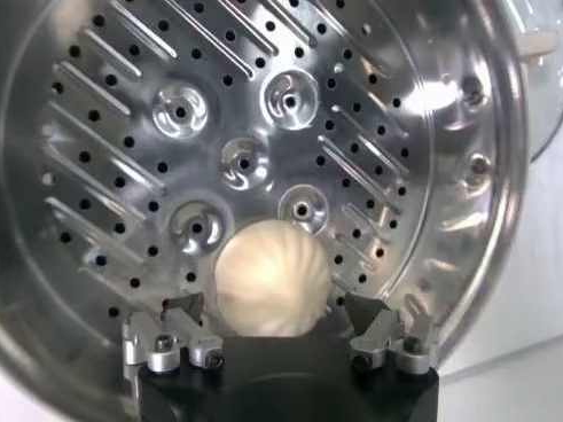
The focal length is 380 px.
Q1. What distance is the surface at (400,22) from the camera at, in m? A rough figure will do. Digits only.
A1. 0.26

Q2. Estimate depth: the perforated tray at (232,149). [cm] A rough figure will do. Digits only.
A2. 24

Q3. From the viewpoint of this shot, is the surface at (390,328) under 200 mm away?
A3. Yes

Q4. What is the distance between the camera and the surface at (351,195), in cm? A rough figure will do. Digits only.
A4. 27

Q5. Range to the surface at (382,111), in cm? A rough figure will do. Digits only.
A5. 27

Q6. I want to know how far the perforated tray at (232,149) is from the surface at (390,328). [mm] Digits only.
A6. 140

